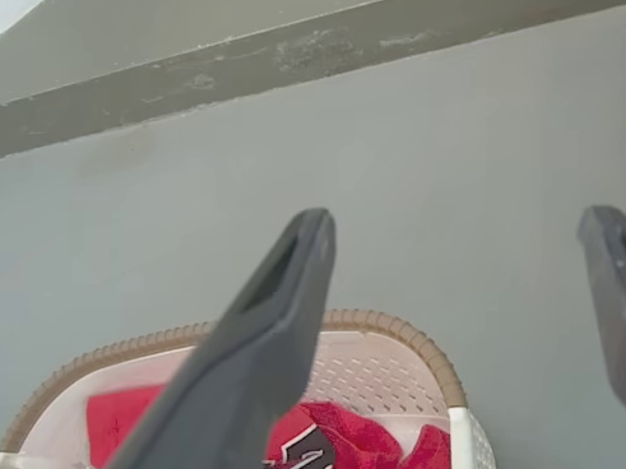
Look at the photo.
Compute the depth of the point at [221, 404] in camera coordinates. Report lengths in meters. 0.076 meters
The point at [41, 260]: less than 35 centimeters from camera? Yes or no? no
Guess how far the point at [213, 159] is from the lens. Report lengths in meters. 0.664 meters
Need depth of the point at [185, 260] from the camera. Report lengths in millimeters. 617 millimeters
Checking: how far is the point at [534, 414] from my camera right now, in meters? 0.394 meters
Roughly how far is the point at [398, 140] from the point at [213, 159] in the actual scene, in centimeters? 20.6 centimeters
